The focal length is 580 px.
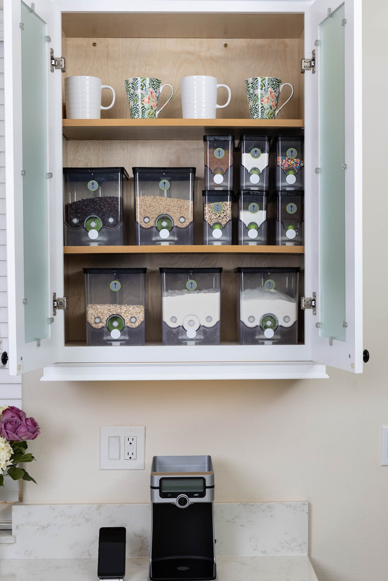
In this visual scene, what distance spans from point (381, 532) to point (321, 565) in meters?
0.20

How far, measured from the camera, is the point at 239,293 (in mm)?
1524

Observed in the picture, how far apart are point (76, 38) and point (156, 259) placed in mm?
670

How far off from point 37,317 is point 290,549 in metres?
0.96

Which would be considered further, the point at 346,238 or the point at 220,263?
the point at 220,263

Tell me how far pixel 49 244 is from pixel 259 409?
2.45ft

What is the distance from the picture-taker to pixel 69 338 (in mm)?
1606

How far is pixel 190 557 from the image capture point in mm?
1416

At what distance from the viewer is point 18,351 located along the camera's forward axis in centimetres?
125

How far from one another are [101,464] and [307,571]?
0.64m

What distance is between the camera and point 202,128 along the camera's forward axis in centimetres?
150

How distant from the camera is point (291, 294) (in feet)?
4.94

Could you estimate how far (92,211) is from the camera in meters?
1.49

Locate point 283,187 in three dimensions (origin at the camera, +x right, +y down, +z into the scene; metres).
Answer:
(0.23, -0.27, 1.50)

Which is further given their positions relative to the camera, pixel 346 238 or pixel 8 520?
pixel 8 520

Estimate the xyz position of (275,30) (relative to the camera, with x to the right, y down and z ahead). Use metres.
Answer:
(0.22, -0.71, 1.60)

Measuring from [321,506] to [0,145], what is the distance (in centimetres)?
147

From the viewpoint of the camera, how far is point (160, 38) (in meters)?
1.66

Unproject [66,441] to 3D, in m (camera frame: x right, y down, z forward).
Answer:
(-0.37, 0.44, 1.67)

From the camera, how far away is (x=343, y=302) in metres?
1.30
